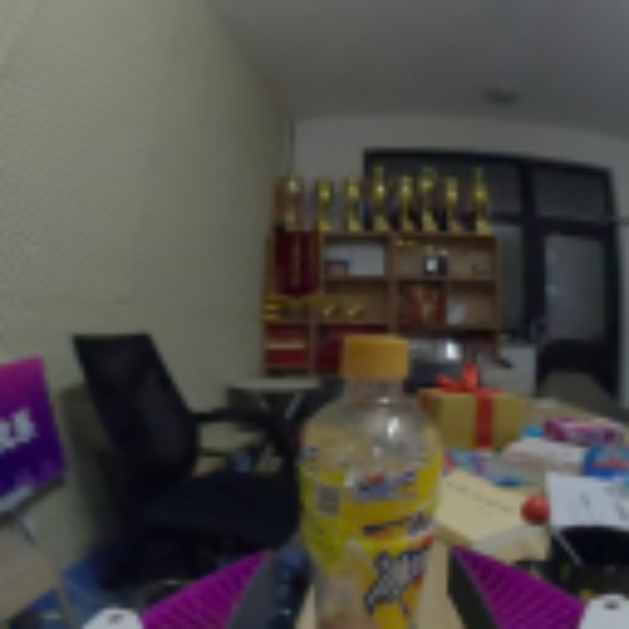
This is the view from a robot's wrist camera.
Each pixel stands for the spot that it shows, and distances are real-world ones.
what is distance between point (543, 81) and point (90, 90)
A rough figure will do.
3.1m.
depth of point (154, 213) relative to point (90, 90), how much more
A rough figure will do.
0.6m.
Range to point (415, 326)? A rough figure will do.
3.2m.
camera to point (144, 125) distance pls
A rough figure will do.
1.7m.
What's the camera's distance to point (543, 81)? A rough figure will do.
2.7m.
What's the distance to point (405, 326) from the camera position? A rough figure will do.
3.3m.
